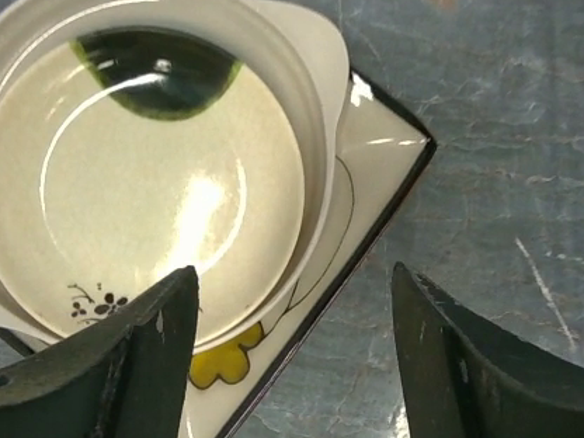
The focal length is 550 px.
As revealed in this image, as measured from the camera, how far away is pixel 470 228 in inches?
11.55

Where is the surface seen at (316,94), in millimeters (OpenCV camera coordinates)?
(11, -57, 253)

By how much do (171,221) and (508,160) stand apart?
0.180 metres

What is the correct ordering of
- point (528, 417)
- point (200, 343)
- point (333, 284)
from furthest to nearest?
point (333, 284), point (200, 343), point (528, 417)

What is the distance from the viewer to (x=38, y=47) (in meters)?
0.251

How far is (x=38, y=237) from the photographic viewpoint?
260 millimetres

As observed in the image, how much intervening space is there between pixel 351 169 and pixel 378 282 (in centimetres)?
6.3

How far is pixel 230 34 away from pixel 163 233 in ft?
0.325

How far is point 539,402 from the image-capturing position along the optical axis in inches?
2.41

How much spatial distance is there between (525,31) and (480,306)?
15.1 centimetres

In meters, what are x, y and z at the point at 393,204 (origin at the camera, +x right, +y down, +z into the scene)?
(0.051, -0.007, 0.275)

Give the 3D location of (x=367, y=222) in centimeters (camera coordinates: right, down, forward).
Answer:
(3.8, 0.2, 27.5)

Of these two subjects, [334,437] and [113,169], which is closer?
[113,169]

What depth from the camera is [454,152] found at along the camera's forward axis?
294 mm

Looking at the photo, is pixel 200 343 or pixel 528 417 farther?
pixel 200 343

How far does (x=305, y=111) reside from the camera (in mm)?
255

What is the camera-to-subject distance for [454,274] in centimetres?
29.3

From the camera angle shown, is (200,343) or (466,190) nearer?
(200,343)

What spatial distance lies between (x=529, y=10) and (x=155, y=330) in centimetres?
27.8

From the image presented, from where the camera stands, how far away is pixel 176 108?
0.264 meters

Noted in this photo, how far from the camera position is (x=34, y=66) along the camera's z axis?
25.1 centimetres

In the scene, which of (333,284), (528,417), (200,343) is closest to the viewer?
(528,417)

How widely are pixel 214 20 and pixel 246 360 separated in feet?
0.542
